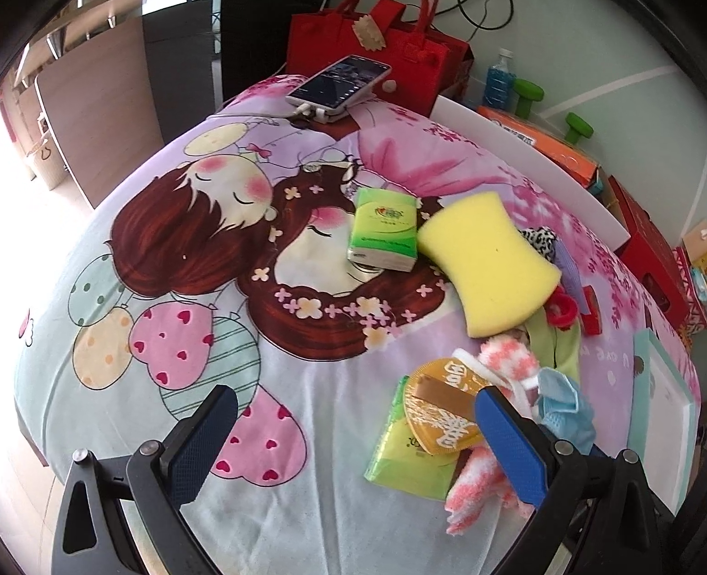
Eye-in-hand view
Prompt: Give the pixel coordinates of a phone. If it isn't there, say "can't see it".
Response: (339, 83)

Prompt: Locate the round gold packet and estimate the distance from the camera (inches). If it isn't there, say "can't see it".
Response: (447, 418), 4.8 inches

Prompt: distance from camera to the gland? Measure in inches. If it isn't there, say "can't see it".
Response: can't see it

Prompt: Locate a green tissue pack with one point. If it isn't there, say "can't see it".
Response: (385, 228)

